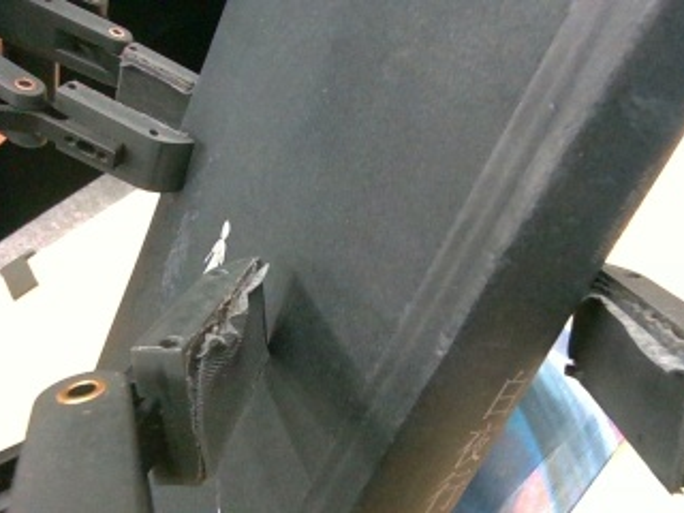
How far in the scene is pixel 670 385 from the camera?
58 mm

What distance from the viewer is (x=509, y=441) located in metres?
0.181

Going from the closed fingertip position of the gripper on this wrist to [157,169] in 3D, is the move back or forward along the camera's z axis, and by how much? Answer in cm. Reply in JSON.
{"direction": "forward", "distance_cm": 4.5}

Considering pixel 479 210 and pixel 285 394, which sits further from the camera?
pixel 285 394

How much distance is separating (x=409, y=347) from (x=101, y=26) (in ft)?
0.585

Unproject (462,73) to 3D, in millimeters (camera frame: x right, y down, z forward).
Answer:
(18, -27, 66)

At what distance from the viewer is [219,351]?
2.79 inches

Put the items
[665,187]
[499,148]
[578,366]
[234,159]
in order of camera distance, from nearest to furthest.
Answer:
1. [499,148]
2. [578,366]
3. [234,159]
4. [665,187]

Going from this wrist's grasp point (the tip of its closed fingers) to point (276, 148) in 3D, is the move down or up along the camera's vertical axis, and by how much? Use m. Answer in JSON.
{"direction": "up", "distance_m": 0.031}

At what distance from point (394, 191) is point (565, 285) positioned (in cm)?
2.9

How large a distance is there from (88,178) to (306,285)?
148.8 cm

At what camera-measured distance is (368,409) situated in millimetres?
68

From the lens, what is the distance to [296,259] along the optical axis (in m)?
0.093

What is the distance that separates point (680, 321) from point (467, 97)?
4.4 centimetres

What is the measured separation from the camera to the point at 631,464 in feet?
0.623

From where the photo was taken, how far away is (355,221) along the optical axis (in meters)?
0.080

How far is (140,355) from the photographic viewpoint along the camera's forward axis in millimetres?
62

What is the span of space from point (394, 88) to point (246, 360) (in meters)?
0.053

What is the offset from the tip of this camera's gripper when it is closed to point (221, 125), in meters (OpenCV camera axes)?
(-0.056, -0.048, 0.038)

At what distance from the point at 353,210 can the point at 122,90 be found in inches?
5.57

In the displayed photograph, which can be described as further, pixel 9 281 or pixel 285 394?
pixel 9 281

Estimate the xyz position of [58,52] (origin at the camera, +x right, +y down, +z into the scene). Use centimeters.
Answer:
(-10.5, -7.6, 18.0)

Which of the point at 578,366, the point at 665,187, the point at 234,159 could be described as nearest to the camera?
the point at 578,366

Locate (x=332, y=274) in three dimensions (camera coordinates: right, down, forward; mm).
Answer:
(-1, 3, 83)

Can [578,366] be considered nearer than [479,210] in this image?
No

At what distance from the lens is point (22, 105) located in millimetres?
142

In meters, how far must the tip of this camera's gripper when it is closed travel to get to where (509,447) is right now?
0.109
